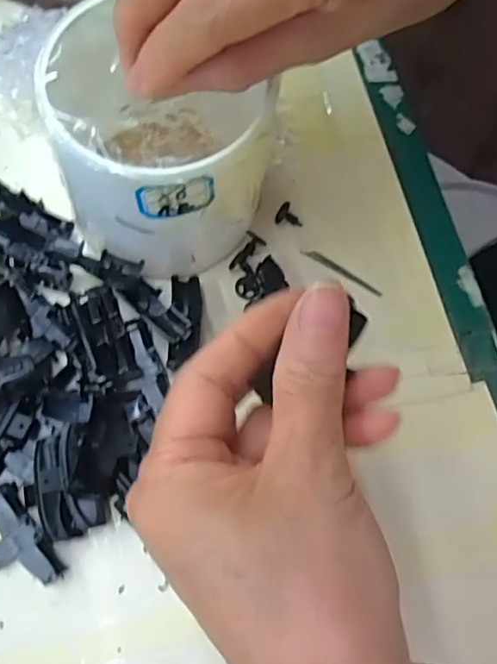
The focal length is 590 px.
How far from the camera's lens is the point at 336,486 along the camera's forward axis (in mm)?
151

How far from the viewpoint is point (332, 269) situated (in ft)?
0.90

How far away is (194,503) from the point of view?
0.15 m

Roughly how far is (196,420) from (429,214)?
179 mm

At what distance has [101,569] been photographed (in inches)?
8.44

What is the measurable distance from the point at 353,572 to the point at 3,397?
0.483 ft

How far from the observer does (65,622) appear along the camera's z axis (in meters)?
0.21

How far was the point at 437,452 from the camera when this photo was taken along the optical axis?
248 millimetres

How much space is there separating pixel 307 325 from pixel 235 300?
9.9 centimetres

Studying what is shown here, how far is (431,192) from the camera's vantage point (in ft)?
0.98

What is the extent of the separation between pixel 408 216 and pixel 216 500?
189 millimetres

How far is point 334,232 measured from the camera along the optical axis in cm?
28.3

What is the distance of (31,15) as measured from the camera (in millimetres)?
305

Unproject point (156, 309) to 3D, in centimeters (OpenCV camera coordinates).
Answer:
(-4.1, -0.8, 25.6)

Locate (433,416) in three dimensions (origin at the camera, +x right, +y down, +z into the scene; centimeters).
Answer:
(7.6, 3.8, 25.5)

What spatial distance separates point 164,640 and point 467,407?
6.11 inches

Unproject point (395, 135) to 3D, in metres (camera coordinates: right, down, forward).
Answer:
(0.069, -0.092, 0.308)

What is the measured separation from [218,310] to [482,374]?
0.12 m
